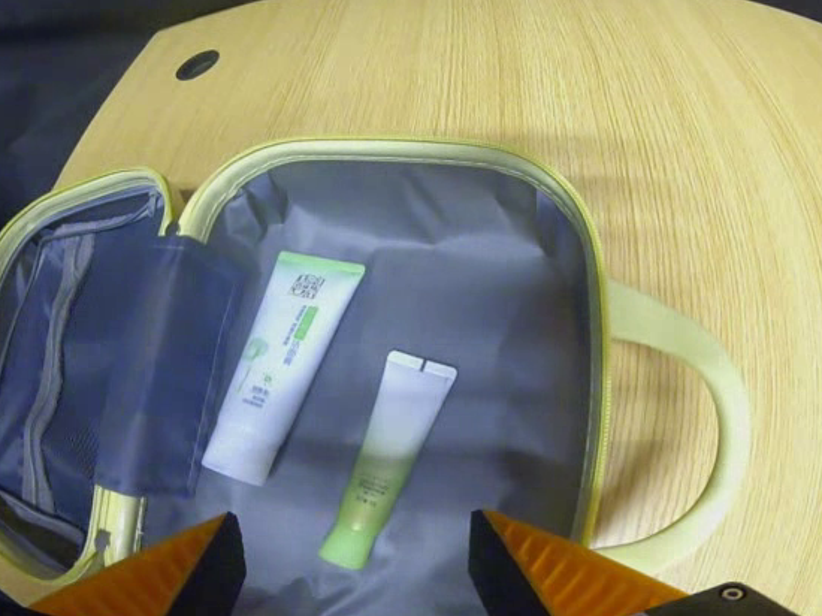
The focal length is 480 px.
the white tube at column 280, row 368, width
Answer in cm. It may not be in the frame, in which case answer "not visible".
4.2cm
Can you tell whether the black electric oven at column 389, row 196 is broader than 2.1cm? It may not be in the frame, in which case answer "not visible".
not visible
